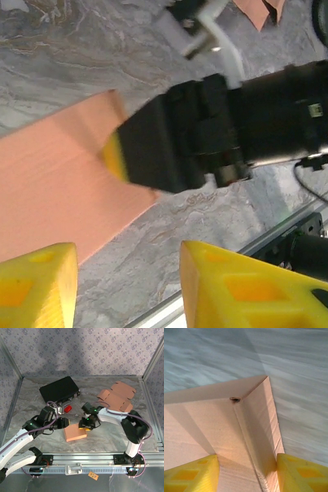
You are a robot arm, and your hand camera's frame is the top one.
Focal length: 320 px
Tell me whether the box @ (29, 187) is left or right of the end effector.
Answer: left
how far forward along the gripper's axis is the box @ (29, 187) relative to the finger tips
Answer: 3.9 inches more.
